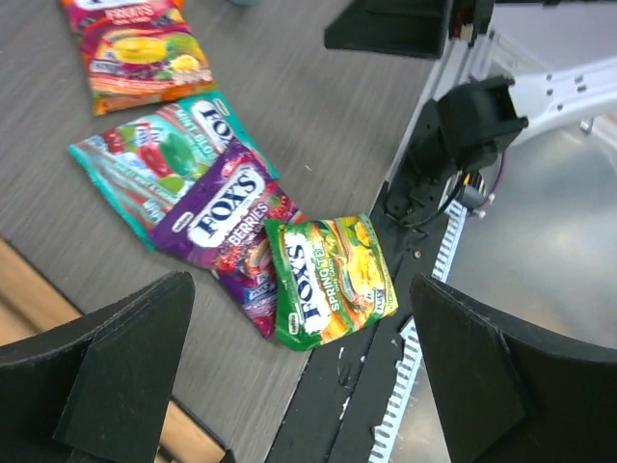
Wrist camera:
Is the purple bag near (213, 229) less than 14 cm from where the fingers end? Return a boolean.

False

